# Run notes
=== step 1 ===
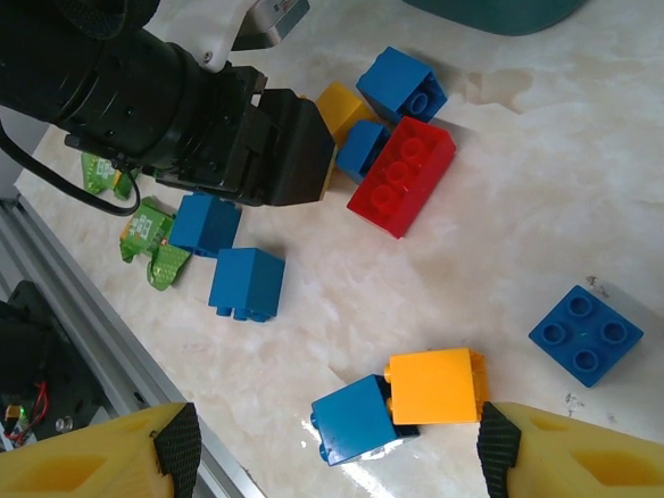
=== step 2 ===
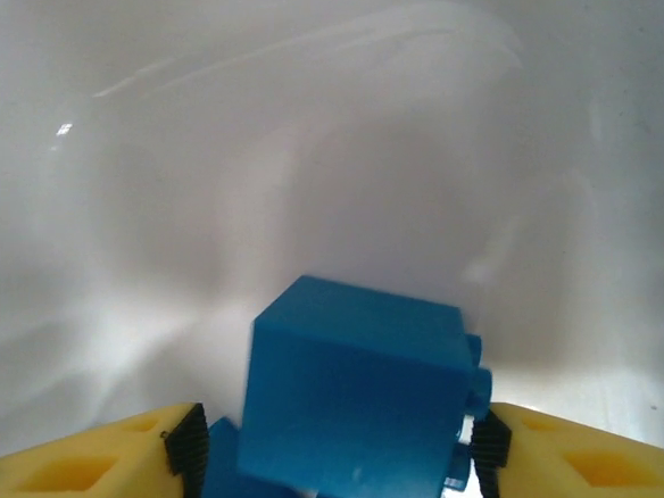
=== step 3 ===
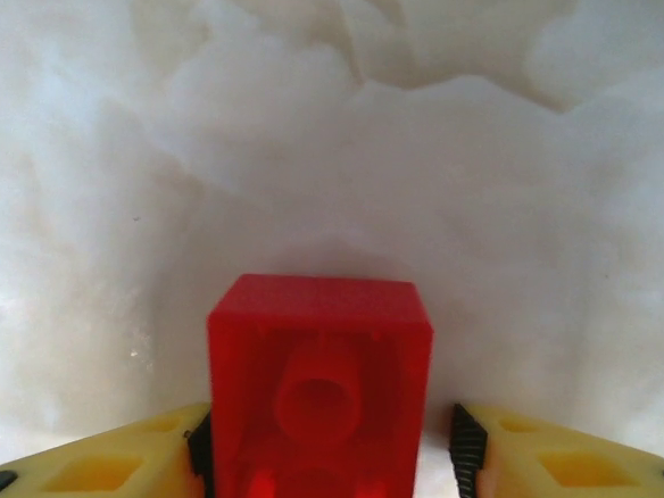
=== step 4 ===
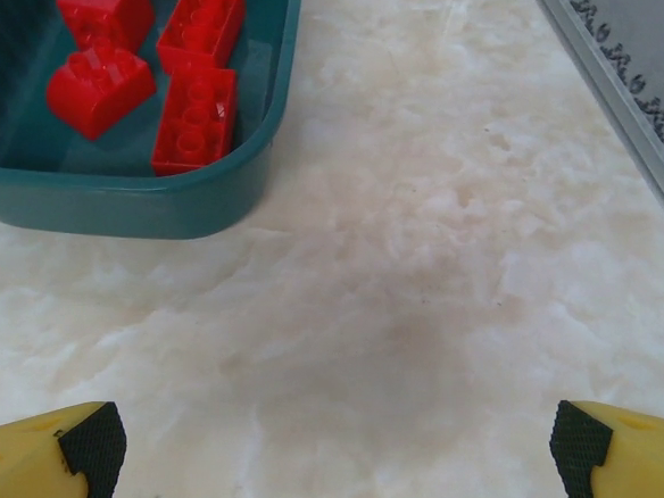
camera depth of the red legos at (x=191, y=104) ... 0.23 m
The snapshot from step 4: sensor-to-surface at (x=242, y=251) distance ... 0.22 m
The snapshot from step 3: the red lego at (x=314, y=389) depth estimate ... 0.07 m
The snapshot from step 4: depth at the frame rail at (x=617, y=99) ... 0.33 m
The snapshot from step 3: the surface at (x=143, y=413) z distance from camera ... 0.09 m
